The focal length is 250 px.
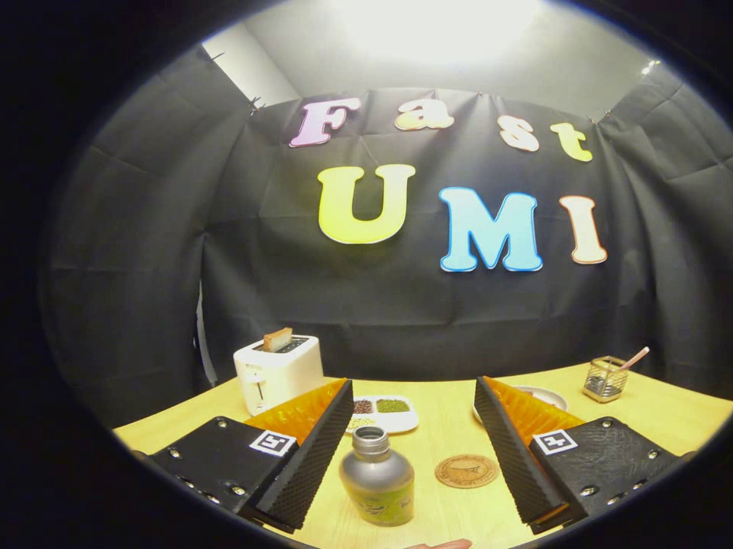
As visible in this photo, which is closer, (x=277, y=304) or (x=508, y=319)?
(x=508, y=319)

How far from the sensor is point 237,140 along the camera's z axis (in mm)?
816

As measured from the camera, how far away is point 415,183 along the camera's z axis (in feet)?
2.260

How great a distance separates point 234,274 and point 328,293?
1.134ft

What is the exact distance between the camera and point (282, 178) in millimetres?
758

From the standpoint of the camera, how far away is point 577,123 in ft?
1.928

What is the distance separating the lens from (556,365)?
0.565 m

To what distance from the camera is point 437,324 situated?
25.31 inches

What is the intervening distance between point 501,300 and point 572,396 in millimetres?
366

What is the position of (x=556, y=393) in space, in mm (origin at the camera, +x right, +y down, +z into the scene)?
(398, 302, 368)

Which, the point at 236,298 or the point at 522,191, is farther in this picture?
the point at 236,298

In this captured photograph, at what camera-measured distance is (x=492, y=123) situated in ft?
2.164

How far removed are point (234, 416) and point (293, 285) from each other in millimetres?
454

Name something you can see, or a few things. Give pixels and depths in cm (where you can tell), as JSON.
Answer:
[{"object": "white toaster", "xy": [277, 372], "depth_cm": 36.5}, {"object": "wooden table", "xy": [448, 426], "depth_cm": 33.6}, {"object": "small grey bottle", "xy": [376, 479]}, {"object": "round brown coaster", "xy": [467, 471]}, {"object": "small glass holder", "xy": [604, 379]}]

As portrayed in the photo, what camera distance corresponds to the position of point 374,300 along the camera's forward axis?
68.0 cm

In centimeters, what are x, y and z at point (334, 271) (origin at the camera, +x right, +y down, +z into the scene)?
(-9.0, -0.9, 70.5)

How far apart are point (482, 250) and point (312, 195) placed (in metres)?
0.540
